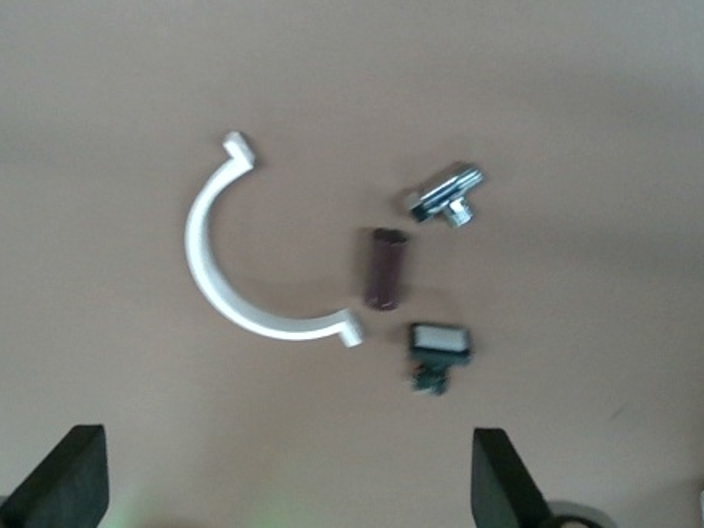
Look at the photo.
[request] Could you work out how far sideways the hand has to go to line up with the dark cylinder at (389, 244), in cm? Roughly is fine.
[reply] 6 cm right
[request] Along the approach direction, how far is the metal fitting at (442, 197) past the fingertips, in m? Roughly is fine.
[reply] ~0.31 m
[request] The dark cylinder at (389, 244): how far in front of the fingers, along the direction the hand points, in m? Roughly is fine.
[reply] ~0.32 m
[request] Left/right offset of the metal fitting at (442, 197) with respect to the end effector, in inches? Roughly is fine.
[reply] 4 in right
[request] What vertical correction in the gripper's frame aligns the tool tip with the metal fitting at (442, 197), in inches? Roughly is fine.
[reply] 2 in up
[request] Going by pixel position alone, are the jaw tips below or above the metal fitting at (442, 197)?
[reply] below
